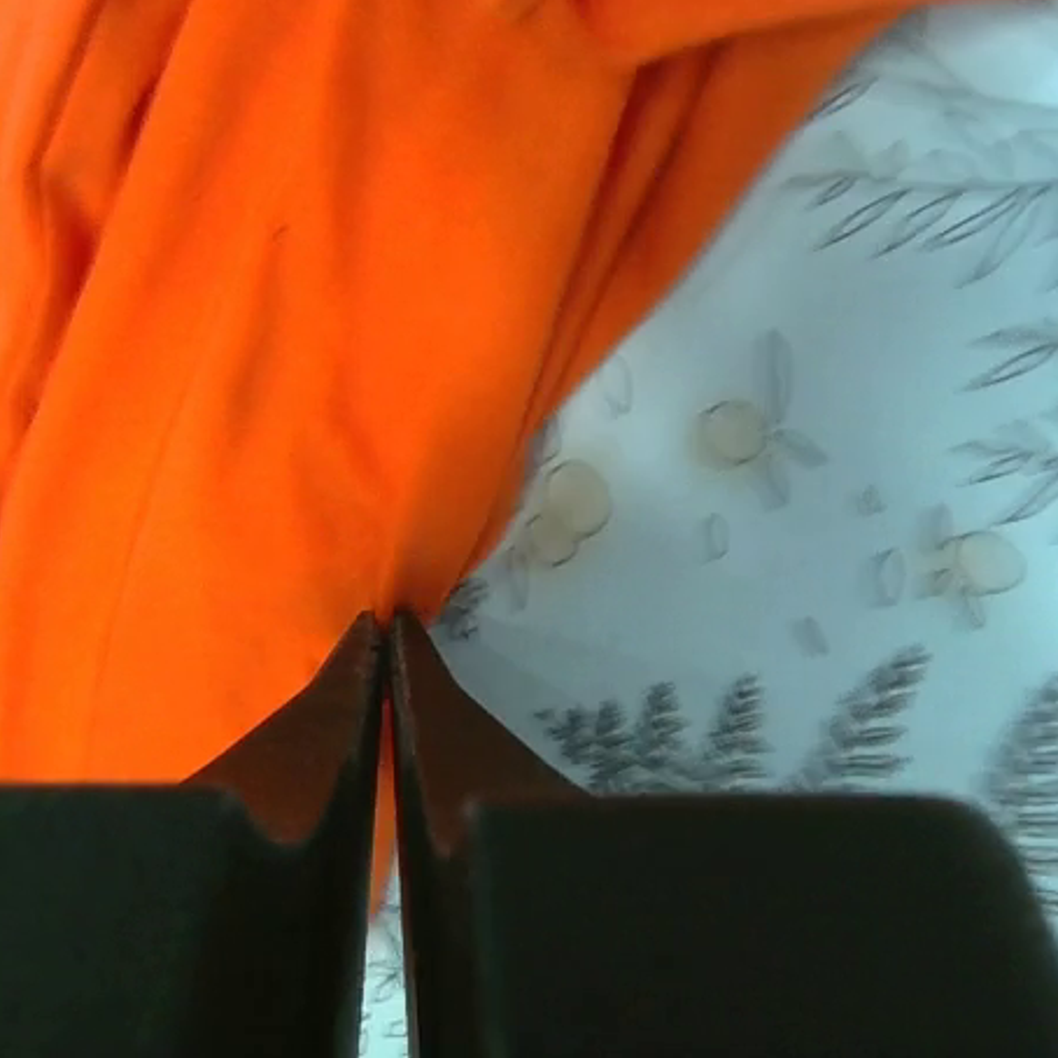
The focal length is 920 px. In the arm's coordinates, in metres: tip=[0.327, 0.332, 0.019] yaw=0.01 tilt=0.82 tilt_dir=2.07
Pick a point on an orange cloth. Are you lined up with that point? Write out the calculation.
Orange cloth: pixel (168, 280)
Spot straight below the gripper: (397, 624)
Gap right in the picture ≈ -0.033 m
Gap up in the picture ≈ 0.055 m
Picture right, in the arm's axes = (cos(yaw), sin(yaw)) = (cos(0.01), sin(0.01)) = (1.000, 0.010)
Picture up, in the arm's axes = (-sin(yaw), cos(yaw)) = (-0.010, 1.000)
Move = gap right * picture right + gap up * picture up = -0.033 * (1.000, 0.010) + 0.055 * (-0.010, 1.000) = (-0.034, 0.055) m
Goal = tip + move = (0.327, 0.332) + (-0.034, 0.055) = (0.293, 0.387) m
Length of the move = sqrt((-0.034)^2 + 0.055^2) = 0.065 m
Lined up (within 0.02 m)? 0.065 >= 0.02, so no
